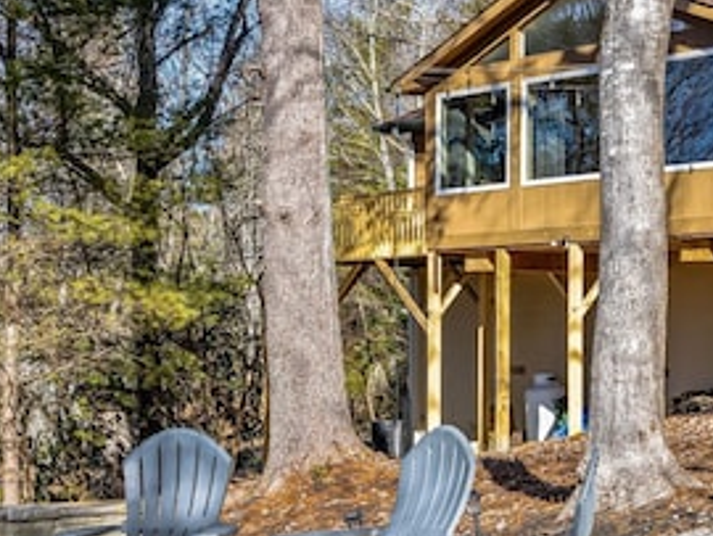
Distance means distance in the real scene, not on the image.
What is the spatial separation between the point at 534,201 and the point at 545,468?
22.9 ft

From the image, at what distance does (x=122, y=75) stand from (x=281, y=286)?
5.31m

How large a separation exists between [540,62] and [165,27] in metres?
4.08

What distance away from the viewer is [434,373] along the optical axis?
662 inches

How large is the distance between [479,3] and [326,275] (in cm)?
1535

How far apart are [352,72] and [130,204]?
1083 centimetres

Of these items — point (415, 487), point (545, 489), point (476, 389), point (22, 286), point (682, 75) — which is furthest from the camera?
point (476, 389)

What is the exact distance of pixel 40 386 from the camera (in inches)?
545

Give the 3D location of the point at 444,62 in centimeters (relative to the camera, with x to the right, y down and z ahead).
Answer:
(96, -227, 1689)

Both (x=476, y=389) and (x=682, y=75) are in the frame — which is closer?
(x=682, y=75)

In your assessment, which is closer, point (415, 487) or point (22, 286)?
point (415, 487)

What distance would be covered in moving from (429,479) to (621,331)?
3.01 m

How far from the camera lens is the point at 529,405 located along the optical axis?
16929 millimetres

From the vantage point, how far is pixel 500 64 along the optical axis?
1657cm

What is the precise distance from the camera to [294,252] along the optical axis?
997cm

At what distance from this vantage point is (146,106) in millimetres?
13966

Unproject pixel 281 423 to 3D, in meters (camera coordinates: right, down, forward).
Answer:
(-0.50, 1.03, 9.84)

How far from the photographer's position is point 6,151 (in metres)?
13.3

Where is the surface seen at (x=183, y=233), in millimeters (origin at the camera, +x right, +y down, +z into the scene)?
(-1652, -328, 14249)

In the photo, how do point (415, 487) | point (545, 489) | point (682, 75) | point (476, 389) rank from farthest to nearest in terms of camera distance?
point (476, 389)
point (682, 75)
point (545, 489)
point (415, 487)

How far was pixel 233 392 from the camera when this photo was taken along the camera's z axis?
1617 centimetres

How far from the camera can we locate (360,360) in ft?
69.3

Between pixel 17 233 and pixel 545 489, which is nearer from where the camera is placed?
pixel 545 489
